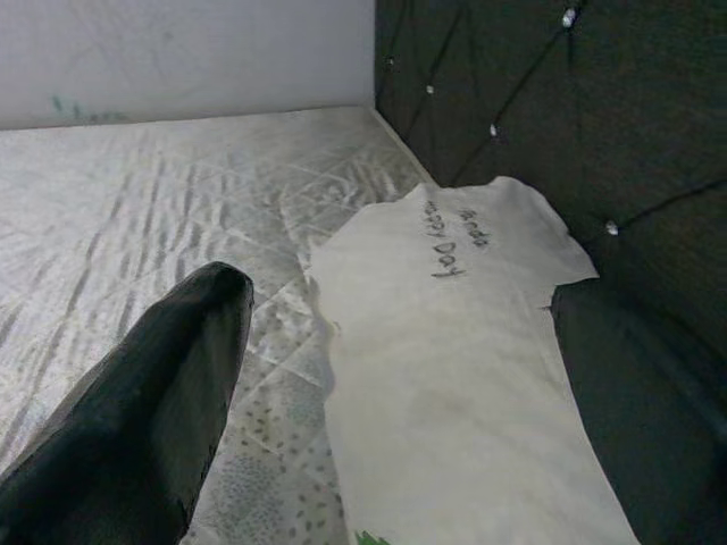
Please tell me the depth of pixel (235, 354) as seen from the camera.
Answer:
About 93 millimeters
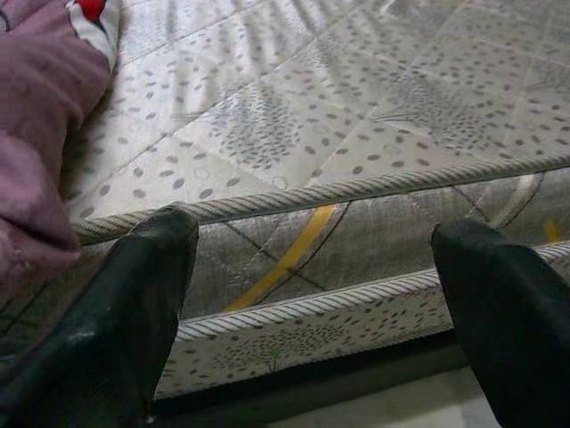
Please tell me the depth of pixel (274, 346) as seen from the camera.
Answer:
About 283 millimeters
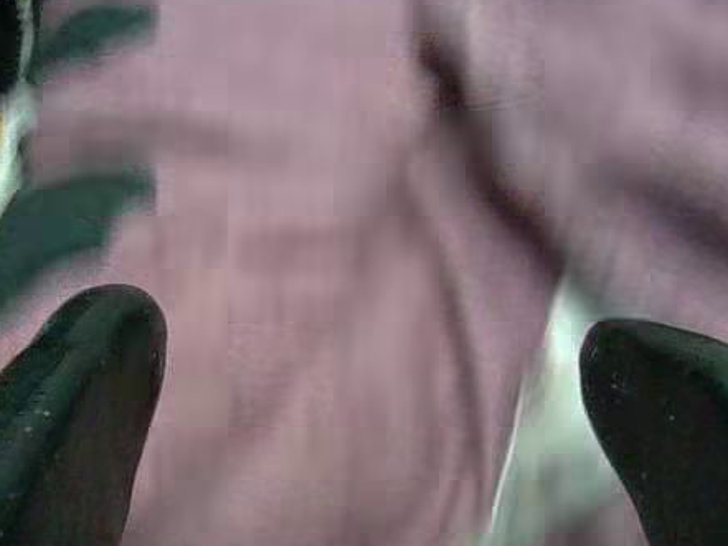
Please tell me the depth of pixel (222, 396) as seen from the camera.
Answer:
About 150 millimeters
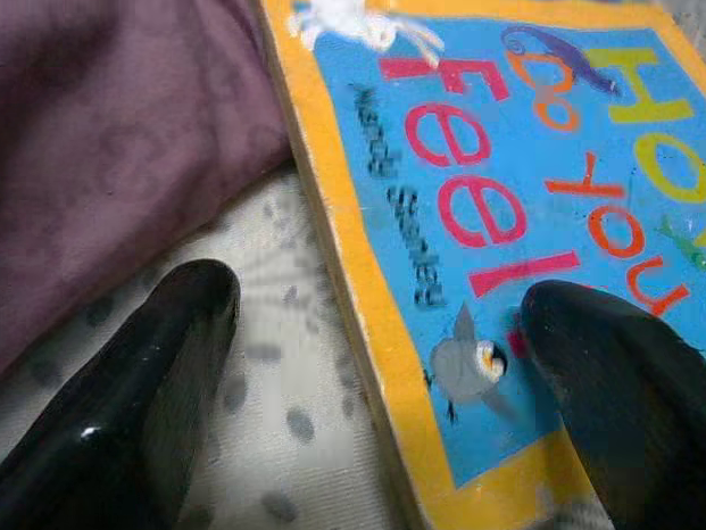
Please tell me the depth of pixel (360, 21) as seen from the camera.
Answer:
About 134 millimeters
